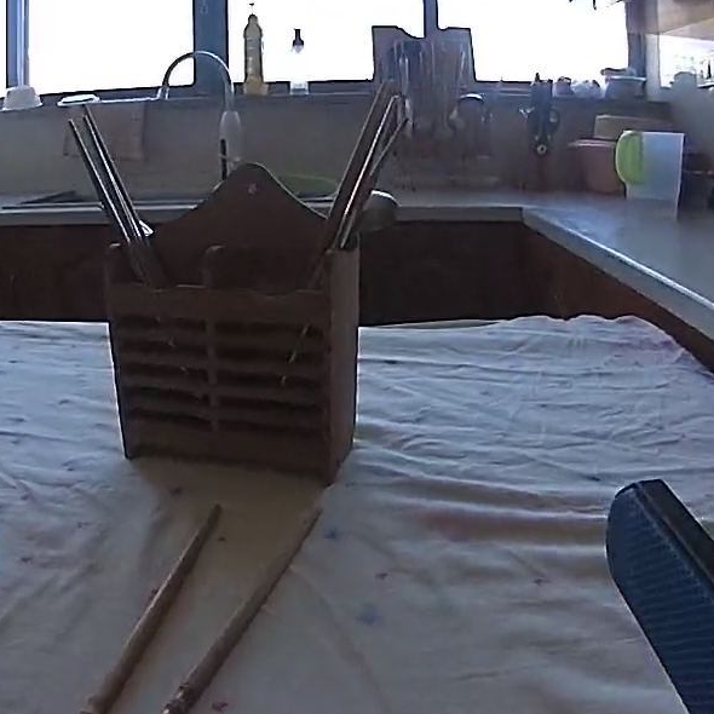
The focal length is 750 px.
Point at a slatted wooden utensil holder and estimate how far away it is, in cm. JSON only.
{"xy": [239, 361], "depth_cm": 43.7}
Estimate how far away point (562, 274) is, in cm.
116.3
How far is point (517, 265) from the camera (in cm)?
148.1
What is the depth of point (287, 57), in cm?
214.6
